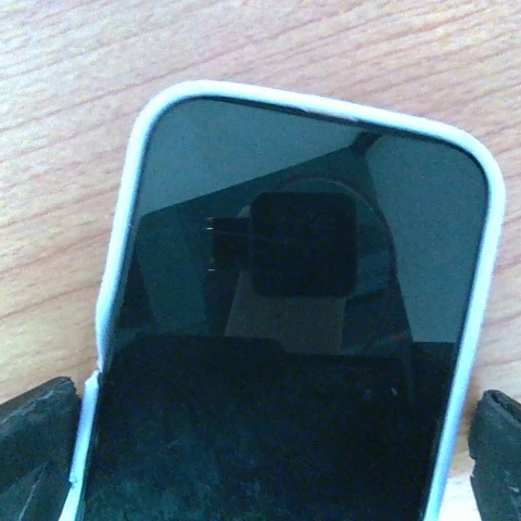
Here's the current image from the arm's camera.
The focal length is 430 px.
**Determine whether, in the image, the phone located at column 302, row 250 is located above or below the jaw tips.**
above

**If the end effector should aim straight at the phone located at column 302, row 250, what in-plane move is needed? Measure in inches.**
0.2 right; 1.3 up

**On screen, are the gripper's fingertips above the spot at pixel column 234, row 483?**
yes

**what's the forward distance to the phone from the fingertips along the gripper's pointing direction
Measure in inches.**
0.4

